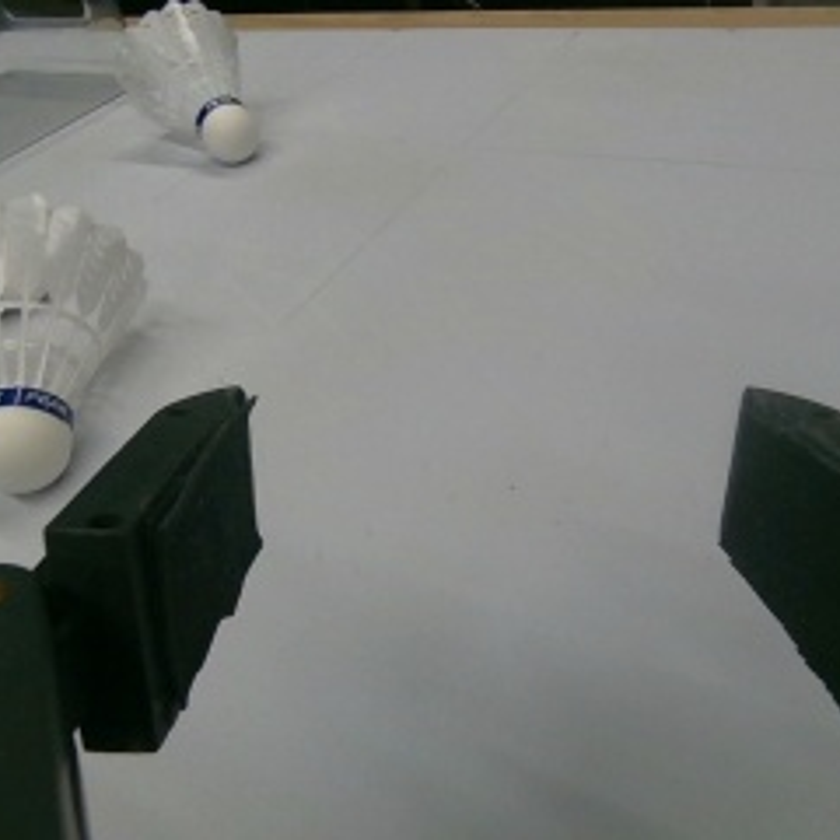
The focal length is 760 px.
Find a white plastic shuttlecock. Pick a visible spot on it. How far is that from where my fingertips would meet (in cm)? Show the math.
Where the fingertips would meet: pixel (488, 478), depth ≈ 11.2 cm
White plastic shuttlecock: pixel (180, 43), depth ≈ 34.6 cm
Ahead = object depth - fingertip depth = 34.6 - 11.2 = 23.4 cm
Right of the fingertips ≈ -12.2 cm
Down from the fingertips ≈ -18.2 cm
Total distance = √(ahead² + right² + down²) = √(23.4² + (-12.2)² + (-18.2)²) = 32.1 cm
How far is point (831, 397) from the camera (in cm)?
19.1
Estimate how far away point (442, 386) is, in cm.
21.5
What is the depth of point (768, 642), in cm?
14.5
